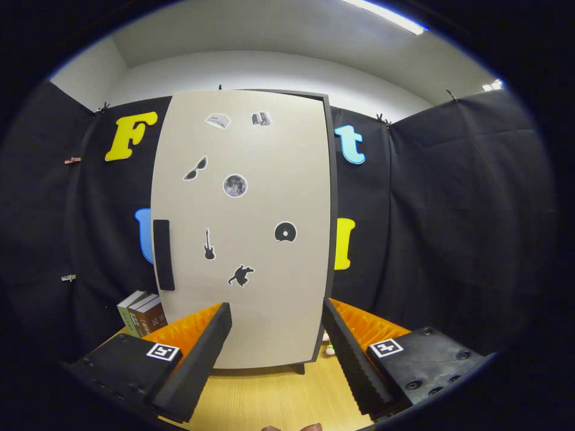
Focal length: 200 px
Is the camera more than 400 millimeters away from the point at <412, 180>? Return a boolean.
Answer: True
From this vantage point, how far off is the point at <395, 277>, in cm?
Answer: 97.2 centimeters.
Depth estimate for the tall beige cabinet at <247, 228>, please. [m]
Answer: 0.326 meters.
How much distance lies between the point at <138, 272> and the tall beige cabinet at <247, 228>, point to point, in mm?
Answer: 789 millimeters.
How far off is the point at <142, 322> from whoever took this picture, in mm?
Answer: 383 millimeters.
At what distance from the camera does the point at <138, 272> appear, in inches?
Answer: 27.5 inches.
